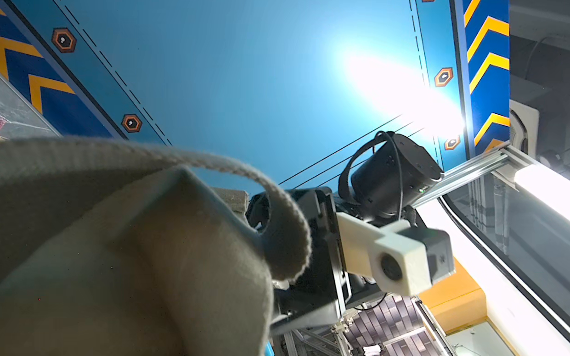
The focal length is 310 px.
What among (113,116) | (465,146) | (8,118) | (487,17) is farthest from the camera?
(465,146)

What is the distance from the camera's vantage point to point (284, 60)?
68.6 centimetres

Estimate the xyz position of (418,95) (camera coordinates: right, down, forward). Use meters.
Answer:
(0.305, -0.183, 0.809)

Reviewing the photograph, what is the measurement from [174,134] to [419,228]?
0.616 metres

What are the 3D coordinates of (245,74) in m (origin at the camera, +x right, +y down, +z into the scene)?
(-0.092, -0.213, 0.683)

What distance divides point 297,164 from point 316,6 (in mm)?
348

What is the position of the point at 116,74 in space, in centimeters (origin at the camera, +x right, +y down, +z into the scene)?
(-36.2, -20.8, 61.4)

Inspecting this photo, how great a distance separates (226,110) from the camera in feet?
2.352

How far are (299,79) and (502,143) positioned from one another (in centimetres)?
60.5

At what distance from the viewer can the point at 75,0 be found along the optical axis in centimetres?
52.8

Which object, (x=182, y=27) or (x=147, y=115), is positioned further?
(x=147, y=115)

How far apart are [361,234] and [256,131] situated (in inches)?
21.65

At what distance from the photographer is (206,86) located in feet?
2.211

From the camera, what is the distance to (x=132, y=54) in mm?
601

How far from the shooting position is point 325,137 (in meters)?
0.818

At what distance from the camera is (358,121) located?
813 mm

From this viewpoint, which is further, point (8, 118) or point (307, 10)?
point (307, 10)

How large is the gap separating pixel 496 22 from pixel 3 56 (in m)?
1.028

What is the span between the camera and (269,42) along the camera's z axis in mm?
658

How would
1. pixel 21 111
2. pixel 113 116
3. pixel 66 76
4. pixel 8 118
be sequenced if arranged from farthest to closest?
pixel 113 116, pixel 66 76, pixel 21 111, pixel 8 118

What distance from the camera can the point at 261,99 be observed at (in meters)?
0.721

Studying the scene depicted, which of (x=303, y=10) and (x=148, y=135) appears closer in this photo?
(x=303, y=10)

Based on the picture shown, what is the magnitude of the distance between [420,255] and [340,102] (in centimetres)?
59.4
